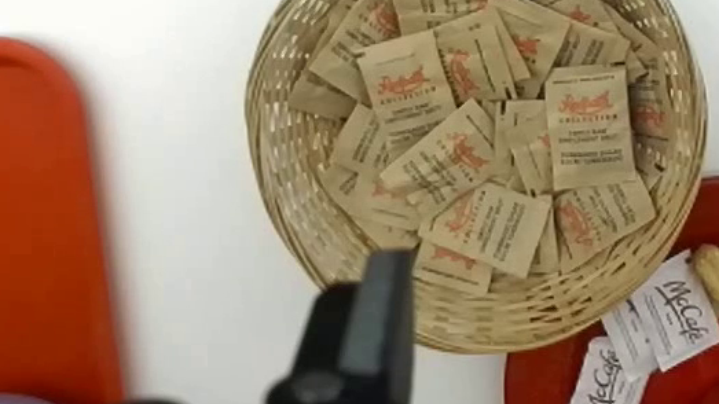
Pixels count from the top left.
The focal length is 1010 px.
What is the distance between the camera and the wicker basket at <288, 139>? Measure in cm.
54.7 cm
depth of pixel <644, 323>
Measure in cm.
58.7 cm
